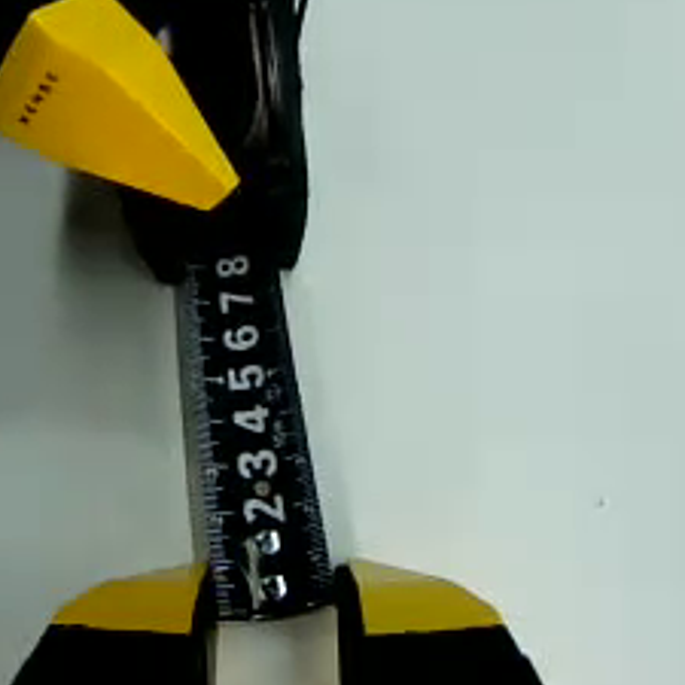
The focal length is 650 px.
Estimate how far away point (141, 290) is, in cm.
16.8
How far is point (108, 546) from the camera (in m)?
0.13
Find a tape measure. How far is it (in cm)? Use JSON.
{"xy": [251, 473], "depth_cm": 12.1}
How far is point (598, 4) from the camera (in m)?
0.23
